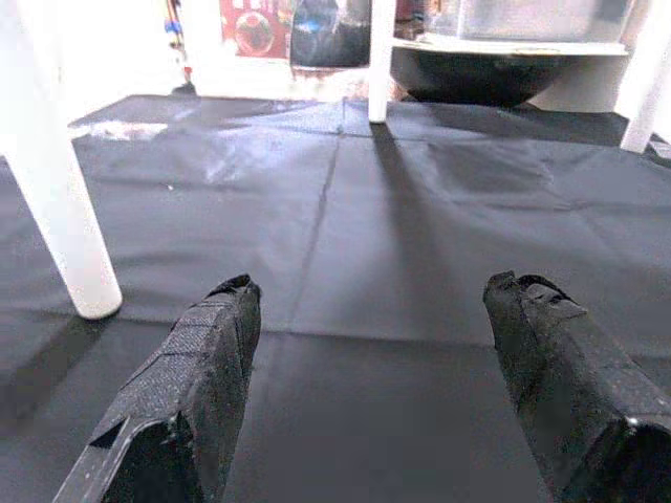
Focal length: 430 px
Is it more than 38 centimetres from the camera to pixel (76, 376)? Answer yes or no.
No
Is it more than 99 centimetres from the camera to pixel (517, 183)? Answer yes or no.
No
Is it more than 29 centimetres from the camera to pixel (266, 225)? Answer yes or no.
Yes
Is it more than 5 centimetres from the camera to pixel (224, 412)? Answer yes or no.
Yes
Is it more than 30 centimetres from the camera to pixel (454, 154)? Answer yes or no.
Yes
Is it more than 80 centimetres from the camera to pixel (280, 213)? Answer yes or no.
No
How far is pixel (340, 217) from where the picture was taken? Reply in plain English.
Seen from the camera, pixel (340, 217) lies at a depth of 39.4 centimetres.
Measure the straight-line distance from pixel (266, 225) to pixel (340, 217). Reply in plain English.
The straight-line distance between pixel (266, 225) and pixel (340, 217) is 6.8 centimetres.
